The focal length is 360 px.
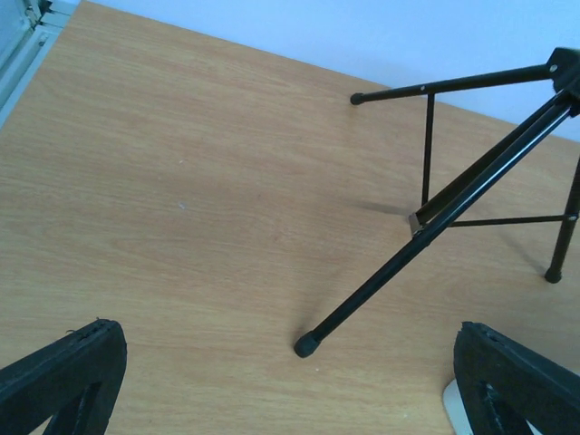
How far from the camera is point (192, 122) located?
0.450 meters

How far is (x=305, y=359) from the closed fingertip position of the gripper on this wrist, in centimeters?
27.6

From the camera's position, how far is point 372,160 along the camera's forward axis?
50.9 centimetres

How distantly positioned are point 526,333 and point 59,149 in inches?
23.28

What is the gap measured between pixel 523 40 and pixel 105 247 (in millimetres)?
632

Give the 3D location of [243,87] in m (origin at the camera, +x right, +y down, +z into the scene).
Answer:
(-0.063, -0.182, 0.506)

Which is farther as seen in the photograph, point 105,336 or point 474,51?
point 474,51

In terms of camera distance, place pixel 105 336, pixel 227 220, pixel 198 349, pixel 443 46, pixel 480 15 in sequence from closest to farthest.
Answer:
pixel 105 336 → pixel 198 349 → pixel 227 220 → pixel 480 15 → pixel 443 46

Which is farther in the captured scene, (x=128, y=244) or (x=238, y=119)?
(x=238, y=119)

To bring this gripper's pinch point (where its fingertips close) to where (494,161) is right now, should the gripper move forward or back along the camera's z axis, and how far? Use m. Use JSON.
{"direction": "forward", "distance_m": 0.182}

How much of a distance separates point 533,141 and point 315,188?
242 mm

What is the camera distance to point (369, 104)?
56.8cm

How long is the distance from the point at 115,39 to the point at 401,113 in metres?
0.441

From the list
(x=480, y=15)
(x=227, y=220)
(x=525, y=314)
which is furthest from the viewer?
(x=480, y=15)

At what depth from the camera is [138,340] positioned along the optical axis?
0.315 m

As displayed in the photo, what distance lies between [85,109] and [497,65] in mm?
607

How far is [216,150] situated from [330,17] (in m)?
0.264

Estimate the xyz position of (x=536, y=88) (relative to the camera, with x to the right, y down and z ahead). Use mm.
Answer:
(424, -215, 598)

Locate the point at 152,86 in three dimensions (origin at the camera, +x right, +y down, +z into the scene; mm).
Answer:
(-175, -167, 460)

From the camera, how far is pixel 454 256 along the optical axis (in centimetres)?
46.7

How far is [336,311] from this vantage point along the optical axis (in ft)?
1.073

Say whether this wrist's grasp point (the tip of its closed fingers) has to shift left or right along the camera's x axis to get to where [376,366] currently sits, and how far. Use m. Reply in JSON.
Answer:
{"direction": "right", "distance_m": 0.092}

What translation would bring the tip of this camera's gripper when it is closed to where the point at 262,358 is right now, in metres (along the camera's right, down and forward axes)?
(-0.024, 0.103, 0.243)

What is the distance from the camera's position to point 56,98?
41.0cm

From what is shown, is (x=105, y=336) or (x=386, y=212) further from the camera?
(x=386, y=212)

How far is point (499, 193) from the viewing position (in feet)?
1.824

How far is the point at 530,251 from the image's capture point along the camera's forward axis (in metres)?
0.512
